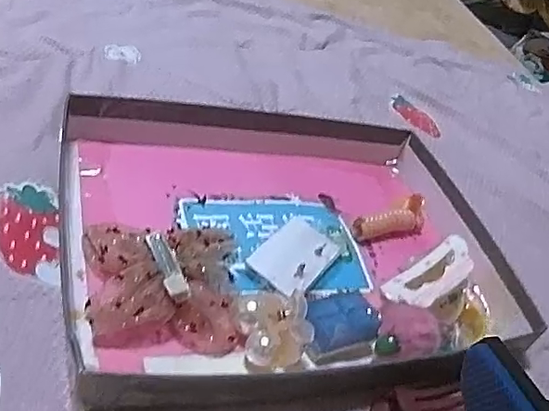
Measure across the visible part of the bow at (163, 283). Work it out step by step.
Physical size ~ 6.1 cm
Edge pixels: (161, 337), (166, 230)
Size in pixels = sqrt((166 - 161)**2 + (337 - 230)**2) = 107 px
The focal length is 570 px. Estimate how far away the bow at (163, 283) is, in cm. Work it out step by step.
Depth = focal length * physical size / size in pixels = 570 * 6.1 / 107 = 32.5 cm
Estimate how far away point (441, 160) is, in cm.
52.9
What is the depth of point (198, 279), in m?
0.309
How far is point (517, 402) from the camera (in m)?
0.087
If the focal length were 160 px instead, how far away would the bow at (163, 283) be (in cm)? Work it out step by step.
Depth = focal length * physical size / size in pixels = 160 * 6.1 / 107 = 9.1 cm
